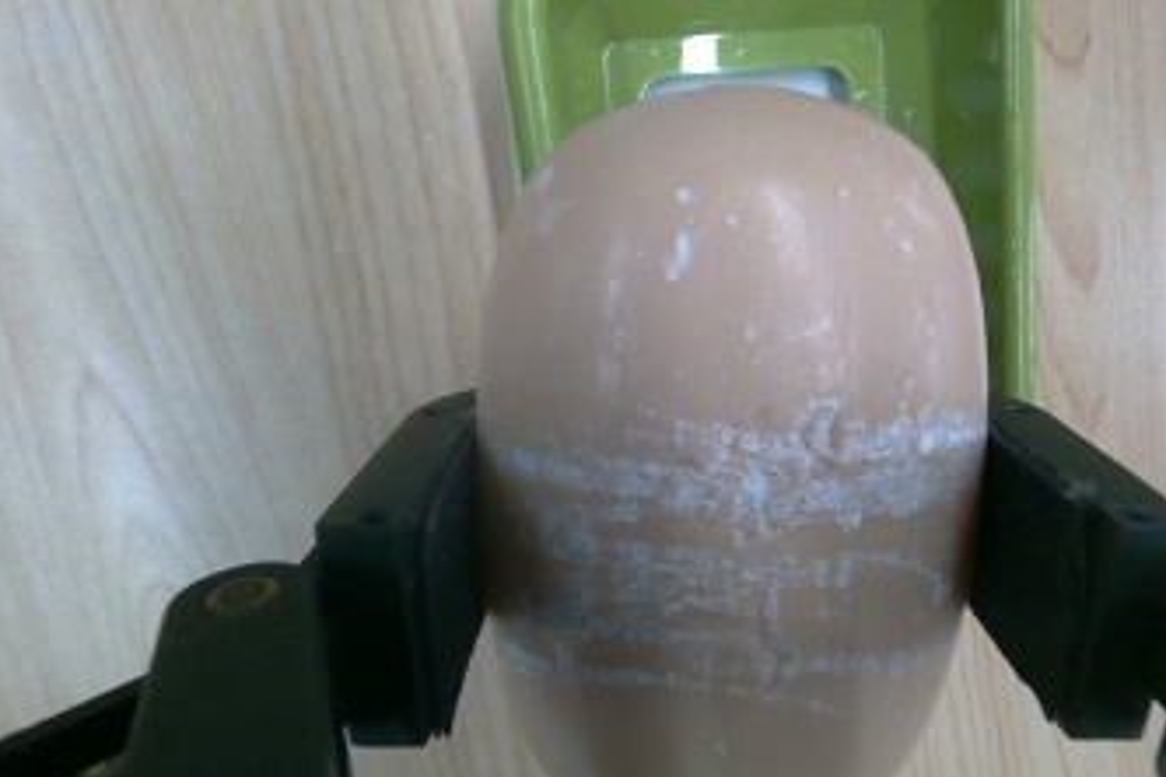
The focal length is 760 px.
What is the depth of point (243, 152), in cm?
14.9
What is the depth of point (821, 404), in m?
0.064
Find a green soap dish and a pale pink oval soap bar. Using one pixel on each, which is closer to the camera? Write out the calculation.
Green soap dish: pixel (922, 61), depth ≈ 14.7 cm
Pale pink oval soap bar: pixel (733, 397), depth ≈ 6.3 cm
Depths: 6.3 < 14.7
Closer to the camera: pale pink oval soap bar
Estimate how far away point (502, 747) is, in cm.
18.0
